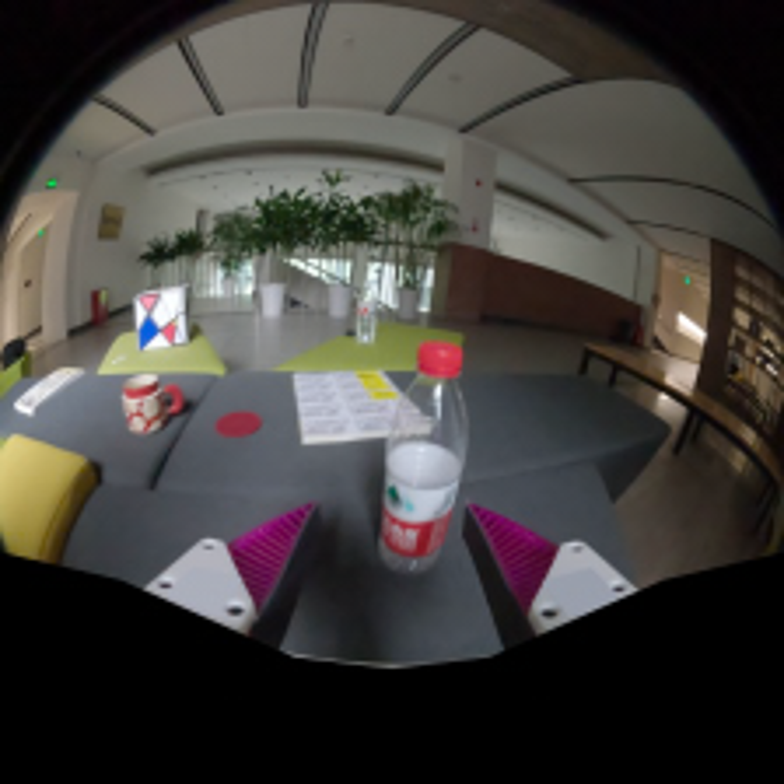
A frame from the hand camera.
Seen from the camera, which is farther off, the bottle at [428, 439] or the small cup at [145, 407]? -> small cup
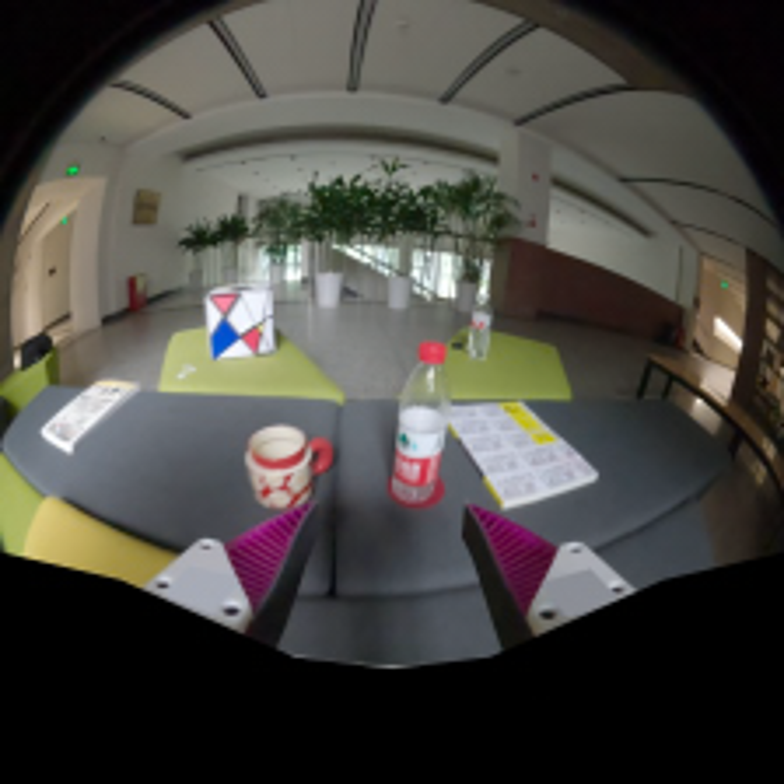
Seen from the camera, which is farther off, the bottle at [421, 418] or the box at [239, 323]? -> box
